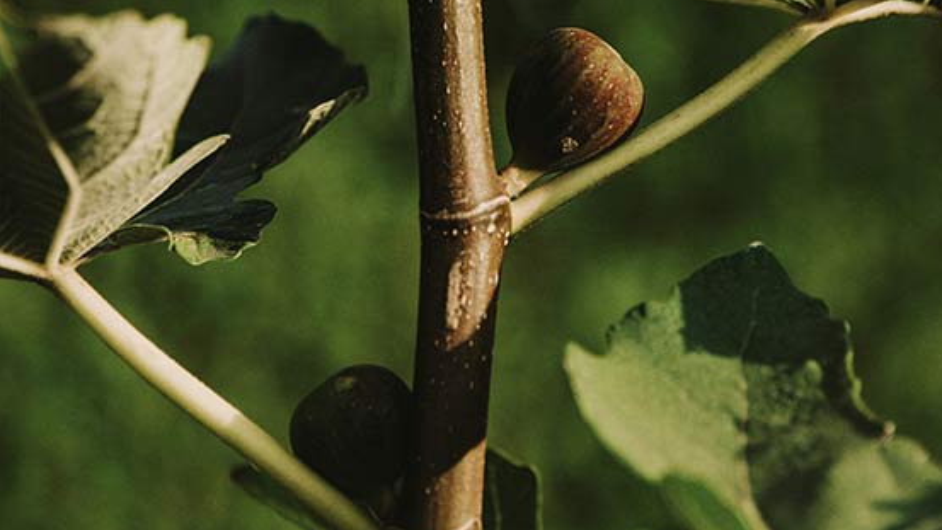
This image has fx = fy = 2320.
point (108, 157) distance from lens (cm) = 66.0
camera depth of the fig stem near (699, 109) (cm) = 60.8
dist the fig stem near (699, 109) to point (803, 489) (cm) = 13.2
